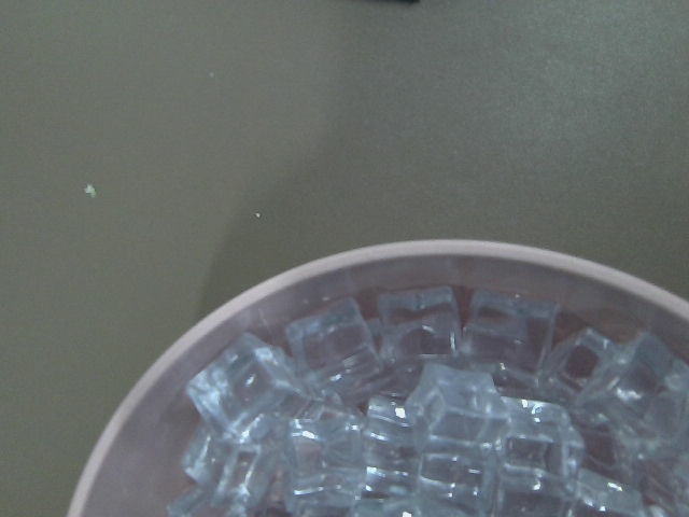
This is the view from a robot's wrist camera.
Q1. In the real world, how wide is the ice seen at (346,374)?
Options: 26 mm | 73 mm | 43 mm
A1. 26 mm

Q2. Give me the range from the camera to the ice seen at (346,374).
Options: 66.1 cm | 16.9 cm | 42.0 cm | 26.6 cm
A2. 16.9 cm

